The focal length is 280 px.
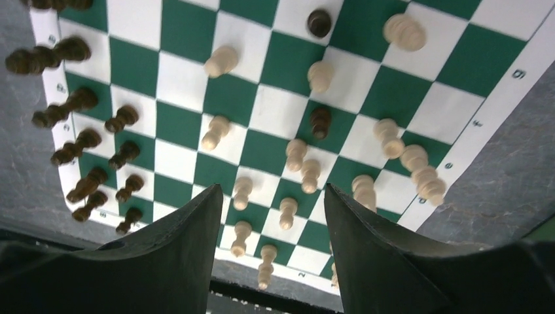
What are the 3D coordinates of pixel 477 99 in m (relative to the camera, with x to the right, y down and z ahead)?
(0.134, -0.039, 0.186)

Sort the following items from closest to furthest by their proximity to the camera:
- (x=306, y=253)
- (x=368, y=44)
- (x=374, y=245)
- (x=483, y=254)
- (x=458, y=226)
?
(x=483, y=254) → (x=374, y=245) → (x=368, y=44) → (x=458, y=226) → (x=306, y=253)

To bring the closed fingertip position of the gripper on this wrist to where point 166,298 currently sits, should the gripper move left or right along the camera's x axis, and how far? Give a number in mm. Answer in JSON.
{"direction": "left", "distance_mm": 26}

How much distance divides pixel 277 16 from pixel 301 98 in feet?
0.183

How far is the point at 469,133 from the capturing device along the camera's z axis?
0.653 ft

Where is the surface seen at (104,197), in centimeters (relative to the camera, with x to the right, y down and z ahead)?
(-17.2, 4.0, 28.0)

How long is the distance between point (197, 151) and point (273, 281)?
0.180 m

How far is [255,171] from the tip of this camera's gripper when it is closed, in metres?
0.093

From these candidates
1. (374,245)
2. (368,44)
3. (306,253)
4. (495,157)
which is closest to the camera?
(374,245)

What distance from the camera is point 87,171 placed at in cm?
26.8

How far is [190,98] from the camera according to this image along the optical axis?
21.3 cm

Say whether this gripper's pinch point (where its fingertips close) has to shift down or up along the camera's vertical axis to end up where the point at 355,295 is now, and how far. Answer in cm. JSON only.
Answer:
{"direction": "down", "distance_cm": 2.7}

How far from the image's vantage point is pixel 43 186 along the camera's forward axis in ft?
0.946

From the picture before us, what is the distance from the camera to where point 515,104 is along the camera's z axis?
18.4 centimetres

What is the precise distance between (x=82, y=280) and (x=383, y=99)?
0.192 m

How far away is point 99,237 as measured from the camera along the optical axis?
1.059 feet

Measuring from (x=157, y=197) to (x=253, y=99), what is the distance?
0.144 metres

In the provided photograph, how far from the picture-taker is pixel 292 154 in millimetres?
208

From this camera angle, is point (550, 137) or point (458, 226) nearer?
point (550, 137)

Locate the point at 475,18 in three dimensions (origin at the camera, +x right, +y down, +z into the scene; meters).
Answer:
(0.116, -0.081, 0.162)

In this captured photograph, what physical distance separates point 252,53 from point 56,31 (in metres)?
0.143

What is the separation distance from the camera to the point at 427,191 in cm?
17.1

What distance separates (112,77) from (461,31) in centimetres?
24.0

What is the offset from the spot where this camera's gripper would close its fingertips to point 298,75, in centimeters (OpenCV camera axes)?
(1.7, -7.4, 4.4)

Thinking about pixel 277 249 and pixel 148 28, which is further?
pixel 277 249

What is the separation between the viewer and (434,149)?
8.21 inches
